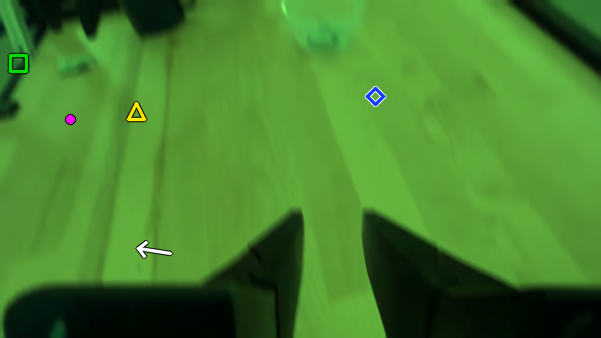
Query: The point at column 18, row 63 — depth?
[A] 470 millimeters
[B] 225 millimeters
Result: [A]
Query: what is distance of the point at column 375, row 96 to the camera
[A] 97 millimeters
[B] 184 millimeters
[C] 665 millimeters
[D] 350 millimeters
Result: [D]
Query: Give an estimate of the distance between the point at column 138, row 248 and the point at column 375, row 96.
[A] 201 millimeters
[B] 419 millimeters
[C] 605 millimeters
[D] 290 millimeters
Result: [D]
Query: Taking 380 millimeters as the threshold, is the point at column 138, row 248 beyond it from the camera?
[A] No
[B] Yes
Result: [A]
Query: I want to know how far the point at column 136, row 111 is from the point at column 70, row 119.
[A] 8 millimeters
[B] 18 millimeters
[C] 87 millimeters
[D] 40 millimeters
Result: [C]
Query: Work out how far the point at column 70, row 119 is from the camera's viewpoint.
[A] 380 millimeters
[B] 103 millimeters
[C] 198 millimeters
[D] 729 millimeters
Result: [A]
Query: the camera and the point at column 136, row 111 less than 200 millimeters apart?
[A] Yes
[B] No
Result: [B]
